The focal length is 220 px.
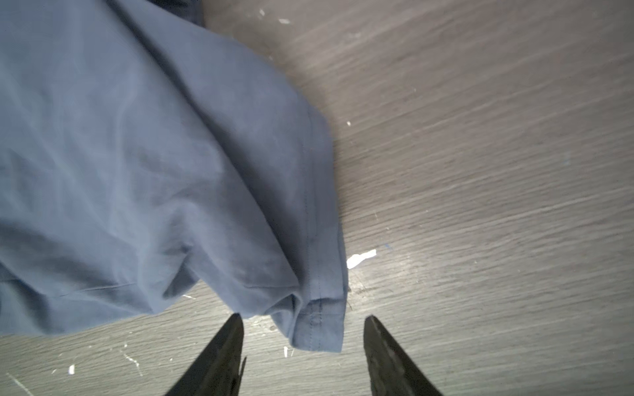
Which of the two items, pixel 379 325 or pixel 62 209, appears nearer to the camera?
pixel 379 325

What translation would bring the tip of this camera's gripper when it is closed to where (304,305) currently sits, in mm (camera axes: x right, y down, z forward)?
(-4, 20, 61)

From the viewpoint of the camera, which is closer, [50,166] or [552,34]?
[552,34]

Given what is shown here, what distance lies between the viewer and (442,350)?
156 mm

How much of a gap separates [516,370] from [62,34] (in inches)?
14.01

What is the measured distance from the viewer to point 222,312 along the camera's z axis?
188mm

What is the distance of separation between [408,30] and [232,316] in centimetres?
17.8

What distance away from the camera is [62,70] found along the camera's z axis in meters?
0.142

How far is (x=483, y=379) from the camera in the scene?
0.153 meters

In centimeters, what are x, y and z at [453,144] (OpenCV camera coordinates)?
(9.2, -3.2, 14.1)

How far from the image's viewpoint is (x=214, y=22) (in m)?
0.156

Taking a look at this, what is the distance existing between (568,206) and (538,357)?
93 mm

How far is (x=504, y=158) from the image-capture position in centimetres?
13.7

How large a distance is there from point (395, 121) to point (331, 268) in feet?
0.336

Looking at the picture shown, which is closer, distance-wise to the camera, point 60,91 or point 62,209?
point 60,91

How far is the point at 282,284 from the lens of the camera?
143mm

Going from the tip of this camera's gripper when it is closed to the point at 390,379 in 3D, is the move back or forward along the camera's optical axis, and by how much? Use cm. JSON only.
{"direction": "back", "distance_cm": 2.8}

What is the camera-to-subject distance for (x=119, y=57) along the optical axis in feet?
0.432

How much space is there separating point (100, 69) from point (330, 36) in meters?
0.145

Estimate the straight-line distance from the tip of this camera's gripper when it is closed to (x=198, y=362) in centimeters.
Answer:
4.4

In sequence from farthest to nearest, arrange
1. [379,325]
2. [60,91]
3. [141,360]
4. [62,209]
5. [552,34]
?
[141,360] → [62,209] → [60,91] → [552,34] → [379,325]

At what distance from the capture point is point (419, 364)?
0.160m

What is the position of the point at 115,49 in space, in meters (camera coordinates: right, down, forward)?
(-0.115, -0.083, 0.132)

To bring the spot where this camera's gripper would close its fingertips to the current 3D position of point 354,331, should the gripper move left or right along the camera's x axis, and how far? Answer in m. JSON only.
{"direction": "right", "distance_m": 0.033}

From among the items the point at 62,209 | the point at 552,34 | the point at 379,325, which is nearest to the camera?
the point at 379,325

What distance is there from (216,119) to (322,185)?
7.9 centimetres

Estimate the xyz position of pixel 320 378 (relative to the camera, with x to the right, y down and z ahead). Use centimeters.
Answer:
(0.9, 13.4, 17.8)
